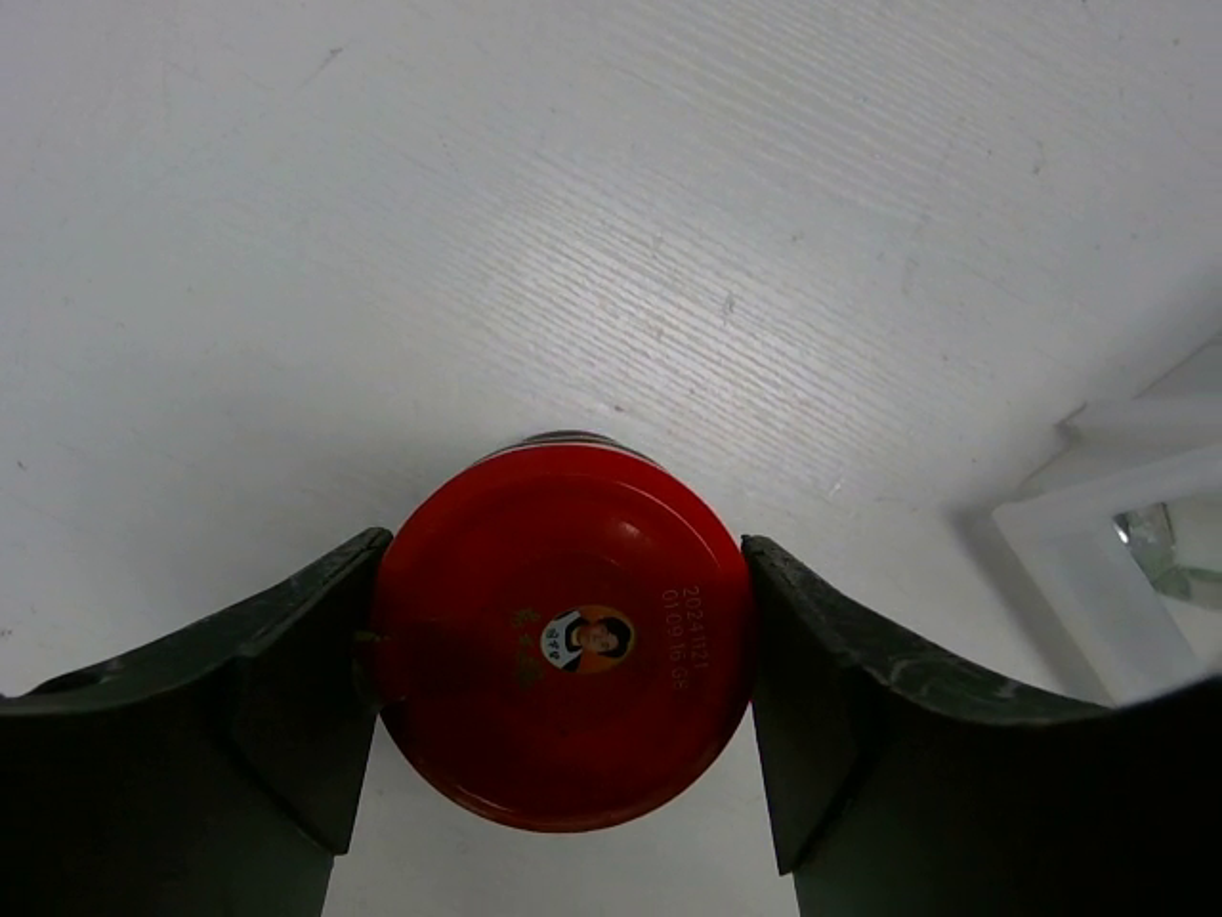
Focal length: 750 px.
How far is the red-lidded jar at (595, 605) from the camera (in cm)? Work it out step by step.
True size ≈ 6.2 cm
Endpoints: (424, 776), (700, 501)
Size in the image = √((700 - 424)² + (776 - 501)²) = 390 px
Depth = focal length × true size / size in the image = 750 × 6.2 / 390 = 11.9 cm
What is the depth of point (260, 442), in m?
0.25
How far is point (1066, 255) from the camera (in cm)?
26.2
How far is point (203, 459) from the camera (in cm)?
24.7
